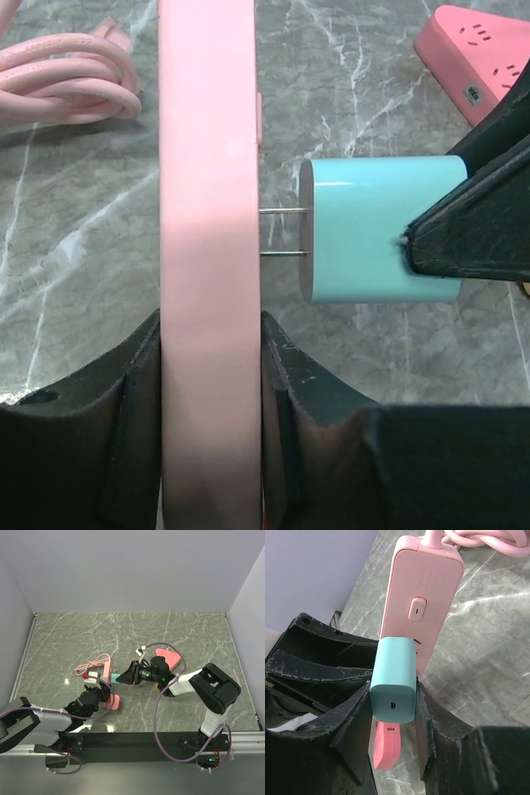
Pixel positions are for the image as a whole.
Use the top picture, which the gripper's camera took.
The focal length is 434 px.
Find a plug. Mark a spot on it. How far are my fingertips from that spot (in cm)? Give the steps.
Where the fingertips would meet: pixel (217, 319), depth ≈ 14.9 cm
Plug: pixel (380, 230), depth ≈ 11.6 cm
Forward = object depth − fingertip depth = 11.6 − 14.9 = -3.3 cm
Right of the fingertips ≈ 4.5 cm
Down from the fingertips ≈ -2.8 cm
Total distance = √(forward² + right² + down²) = √((-3.3)² + 4.5² + (-2.8)²) = 6.2 cm
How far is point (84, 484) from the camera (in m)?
0.061
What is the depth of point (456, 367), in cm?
23.3
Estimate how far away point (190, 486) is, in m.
0.111
